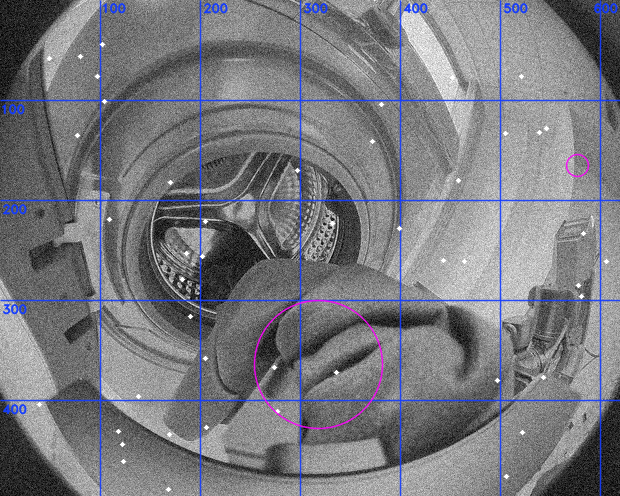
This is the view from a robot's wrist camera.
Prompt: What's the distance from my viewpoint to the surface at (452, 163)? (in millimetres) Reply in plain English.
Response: 242 millimeters or so.

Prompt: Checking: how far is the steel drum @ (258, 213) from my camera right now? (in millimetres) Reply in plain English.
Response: Maybe 432 millimeters.

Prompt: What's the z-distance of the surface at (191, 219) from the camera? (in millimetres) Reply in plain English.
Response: I'd estimate 366 millimeters.

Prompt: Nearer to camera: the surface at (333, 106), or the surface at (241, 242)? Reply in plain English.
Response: It looks like the surface at (333, 106) is nearer.

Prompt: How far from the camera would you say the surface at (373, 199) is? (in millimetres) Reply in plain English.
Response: Looks like 215 millimeters.

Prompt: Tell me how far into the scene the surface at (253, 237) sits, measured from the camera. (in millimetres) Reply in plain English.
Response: The depth is 467 millimeters.

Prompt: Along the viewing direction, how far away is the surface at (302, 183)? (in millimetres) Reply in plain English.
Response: The surface at (302, 183) sits about 490 millimeters away.

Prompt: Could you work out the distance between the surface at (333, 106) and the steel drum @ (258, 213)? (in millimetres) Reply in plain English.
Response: Around 344 millimeters, point to point.

